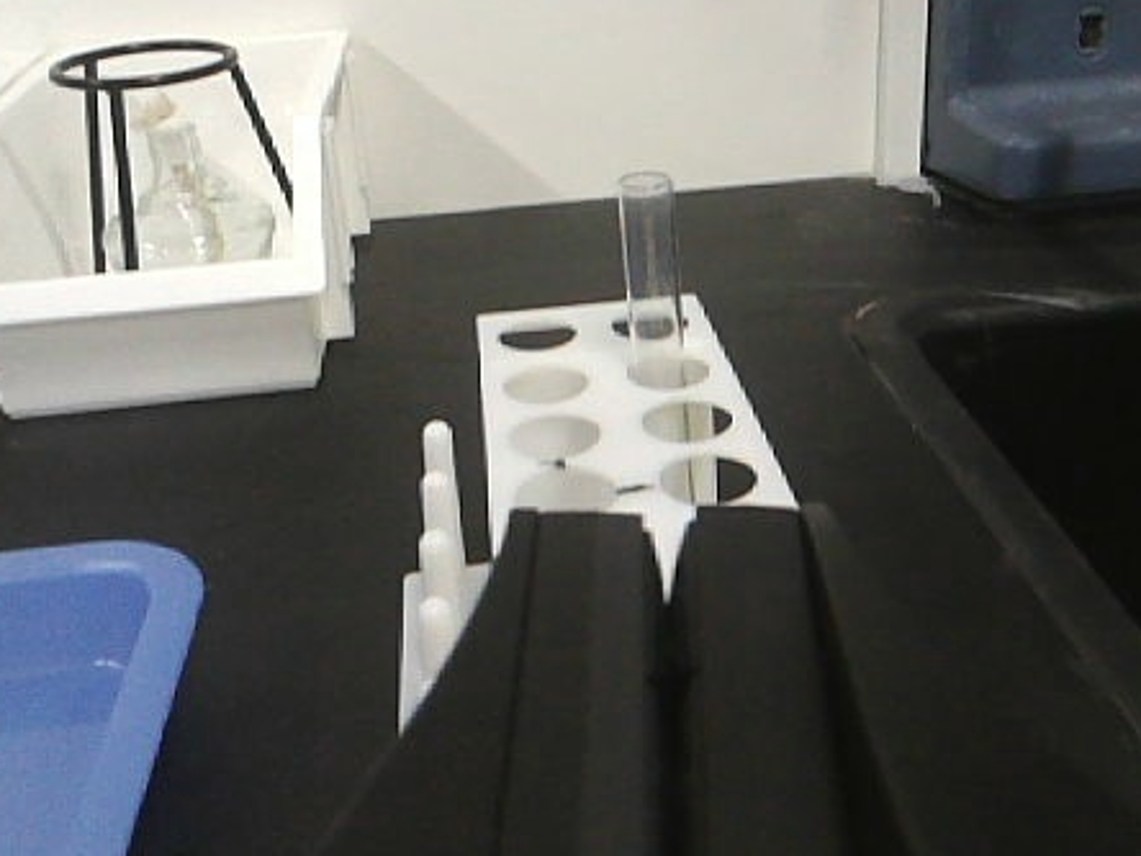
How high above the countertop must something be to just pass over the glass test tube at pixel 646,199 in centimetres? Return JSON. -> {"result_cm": 14.9}
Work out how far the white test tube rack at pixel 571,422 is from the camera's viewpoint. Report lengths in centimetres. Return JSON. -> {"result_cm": 33.3}
